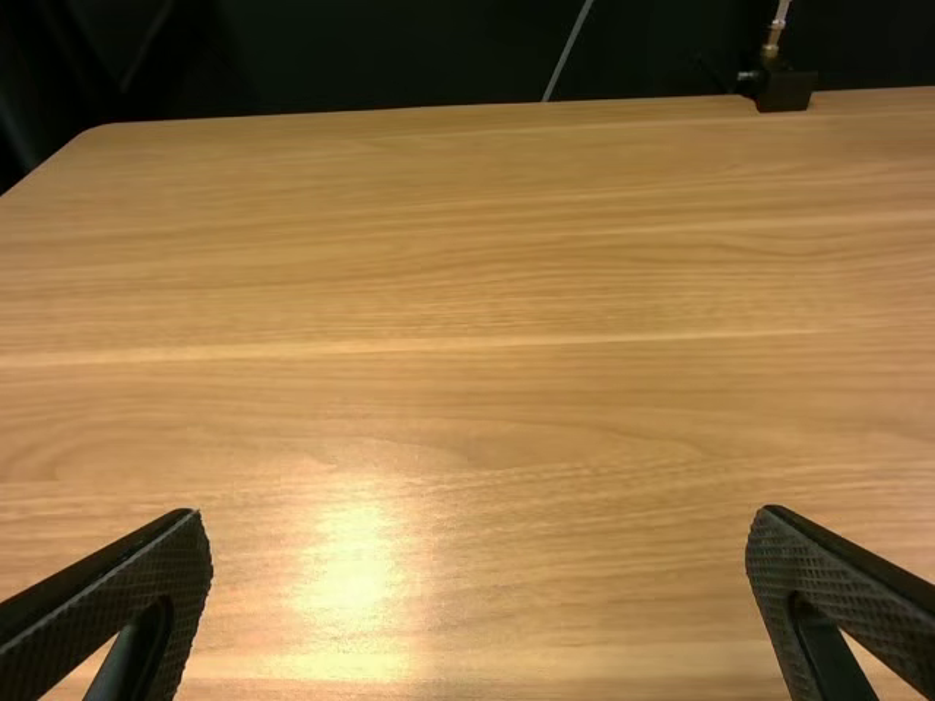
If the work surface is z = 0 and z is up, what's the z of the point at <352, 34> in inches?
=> 2.2 inches.
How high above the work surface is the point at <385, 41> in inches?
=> 1.9 inches.
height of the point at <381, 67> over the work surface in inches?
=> 0.9 inches.
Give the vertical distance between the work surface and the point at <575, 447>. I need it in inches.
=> 0.0 inches.
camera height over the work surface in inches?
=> 8.3 inches.
